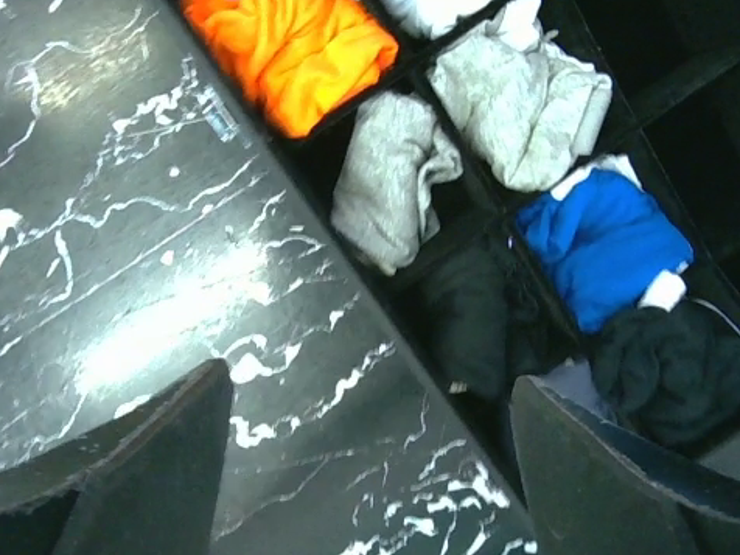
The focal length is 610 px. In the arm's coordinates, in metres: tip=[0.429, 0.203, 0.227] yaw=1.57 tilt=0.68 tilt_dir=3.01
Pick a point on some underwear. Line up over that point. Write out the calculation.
Underwear: at (390, 185)
Spot straight below the gripper: (331, 269)
Error right in the picture: about 0.029 m
Error up in the picture: about 0.048 m
Picture right, in the arm's axes = (cos(yaw), sin(yaw)) = (cos(1.57), sin(1.57)) = (0.001, 1.000)
Picture up, in the arm's axes = (-sin(yaw), cos(yaw)) = (-1.000, 0.001)
Move = error right * picture right + error up * picture up = 0.029 * (0.001, 1.000) + 0.048 * (-1.000, 0.001) = (-0.048, 0.029) m
New position = tip + move = (0.429, 0.203) + (-0.048, 0.029) = (0.381, 0.232) m
Length of the move = sqrt((-0.048)^2 + 0.029^2) = 0.056 m
Already lined up (within 0.02 m)? 0.056 >= 0.02, so no
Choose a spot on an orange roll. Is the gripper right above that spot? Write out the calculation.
Orange roll: at (291, 28)
Spot straight below the gripper: (331, 269)
Error right in the picture: about -0.018 m
Error up in the picture: about 0.118 m
Picture right, in the arm's axes = (cos(yaw), sin(yaw)) = (cos(1.57), sin(1.57)) = (0.001, 1.000)
Picture up, in the arm's axes = (-sin(yaw), cos(yaw)) = (-1.000, 0.001)
Move = error right * picture right + error up * picture up = -0.018 * (0.001, 1.000) + 0.118 * (-1.000, 0.001) = (-0.118, -0.018) m
New position = tip + move = (0.429, 0.203) + (-0.118, -0.018) = (0.311, 0.185) m
Length of the move = sqrt((-0.118)^2 + (-0.018)^2) = 0.119 m
Lined up (within 0.02 m)? 0.119 >= 0.02, so no
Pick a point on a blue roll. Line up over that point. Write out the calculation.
Blue roll: at (600, 238)
Spot straight below the gripper: (331, 269)
Error right in the picture: about 0.138 m
Error up in the picture: about 0.020 m
Picture right, in the arm's axes = (cos(yaw), sin(yaw)) = (cos(1.57), sin(1.57)) = (0.001, 1.000)
Picture up, in the arm's axes = (-sin(yaw), cos(yaw)) = (-1.000, 0.001)
Move = error right * picture right + error up * picture up = 0.138 * (0.001, 1.000) + 0.020 * (-1.000, 0.001) = (-0.020, 0.138) m
New position = tip + move = (0.429, 0.203) + (-0.020, 0.138) = (0.409, 0.341) m
Length of the move = sqrt((-0.020)^2 + 0.138^2) = 0.139 m
Already lined up (within 0.02 m)? 0.139 >= 0.02, so no
